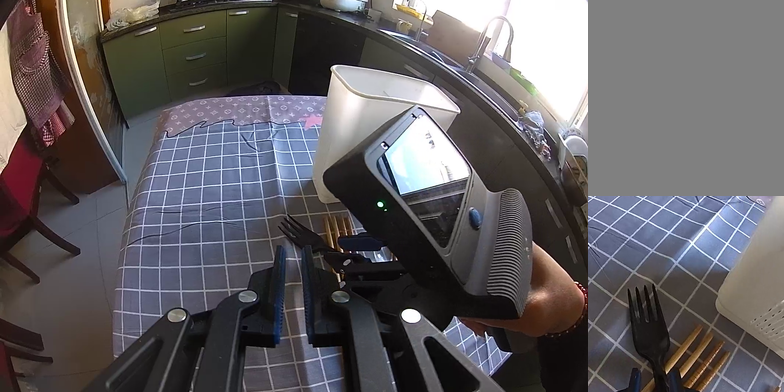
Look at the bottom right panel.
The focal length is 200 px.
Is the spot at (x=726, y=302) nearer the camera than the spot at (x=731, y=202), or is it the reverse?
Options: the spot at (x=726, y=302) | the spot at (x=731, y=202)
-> the spot at (x=726, y=302)
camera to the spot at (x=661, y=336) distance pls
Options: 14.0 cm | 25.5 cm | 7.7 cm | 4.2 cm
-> 14.0 cm
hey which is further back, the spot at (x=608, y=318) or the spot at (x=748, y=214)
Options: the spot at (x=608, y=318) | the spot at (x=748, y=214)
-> the spot at (x=748, y=214)
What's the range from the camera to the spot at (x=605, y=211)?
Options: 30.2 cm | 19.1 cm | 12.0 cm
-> 19.1 cm
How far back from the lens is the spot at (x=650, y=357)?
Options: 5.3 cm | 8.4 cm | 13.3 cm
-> 13.3 cm
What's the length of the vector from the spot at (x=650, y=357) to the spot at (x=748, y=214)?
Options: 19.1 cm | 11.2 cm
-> 19.1 cm
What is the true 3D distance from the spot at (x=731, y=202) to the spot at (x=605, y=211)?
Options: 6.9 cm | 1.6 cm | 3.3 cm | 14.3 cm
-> 14.3 cm
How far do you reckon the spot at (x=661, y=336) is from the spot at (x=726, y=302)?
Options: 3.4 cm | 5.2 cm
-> 5.2 cm
